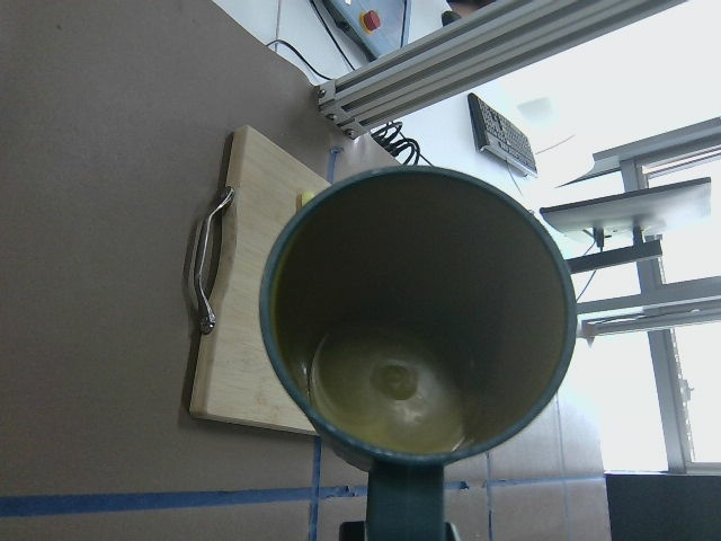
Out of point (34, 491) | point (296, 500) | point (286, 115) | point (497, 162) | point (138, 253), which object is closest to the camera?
point (34, 491)

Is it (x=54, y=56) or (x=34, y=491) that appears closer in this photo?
(x=34, y=491)

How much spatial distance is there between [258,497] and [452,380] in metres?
0.28

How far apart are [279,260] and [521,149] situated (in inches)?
58.38

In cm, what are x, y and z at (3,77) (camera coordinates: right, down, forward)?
(-20.5, -11.3, 29.9)

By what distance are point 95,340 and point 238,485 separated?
0.498 ft

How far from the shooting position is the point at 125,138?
359 millimetres

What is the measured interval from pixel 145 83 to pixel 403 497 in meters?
0.36

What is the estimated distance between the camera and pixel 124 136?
358mm

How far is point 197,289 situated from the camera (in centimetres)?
37.8

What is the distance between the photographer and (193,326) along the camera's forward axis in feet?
1.24

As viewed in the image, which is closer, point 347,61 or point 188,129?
point 188,129

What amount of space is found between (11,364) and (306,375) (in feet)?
0.65

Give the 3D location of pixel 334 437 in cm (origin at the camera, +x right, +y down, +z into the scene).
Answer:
(-0.6, 3.5, 11.2)

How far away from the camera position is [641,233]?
1.27 m

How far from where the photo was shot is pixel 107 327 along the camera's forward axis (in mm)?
324

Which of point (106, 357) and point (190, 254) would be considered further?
point (190, 254)

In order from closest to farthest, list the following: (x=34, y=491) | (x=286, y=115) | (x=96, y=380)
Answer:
(x=34, y=491), (x=96, y=380), (x=286, y=115)

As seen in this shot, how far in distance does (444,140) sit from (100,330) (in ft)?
2.95

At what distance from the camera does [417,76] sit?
49.9cm

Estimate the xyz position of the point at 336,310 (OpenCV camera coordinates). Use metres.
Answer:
(-0.008, 0.012, 0.176)

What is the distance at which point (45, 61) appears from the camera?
1.056 ft

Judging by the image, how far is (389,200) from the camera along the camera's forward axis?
148 mm
